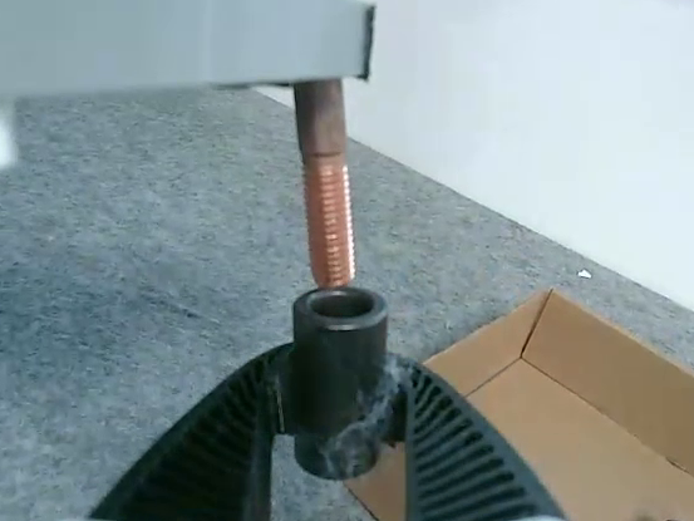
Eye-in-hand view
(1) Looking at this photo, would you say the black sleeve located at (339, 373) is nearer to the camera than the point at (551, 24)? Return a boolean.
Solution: true
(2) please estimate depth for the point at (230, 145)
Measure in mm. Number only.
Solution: 546
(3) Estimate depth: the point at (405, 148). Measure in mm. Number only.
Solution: 567
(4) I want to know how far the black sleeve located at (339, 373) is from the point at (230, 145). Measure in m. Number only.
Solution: 0.475
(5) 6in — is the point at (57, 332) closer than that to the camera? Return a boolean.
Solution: false
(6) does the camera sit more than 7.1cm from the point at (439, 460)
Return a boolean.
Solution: true
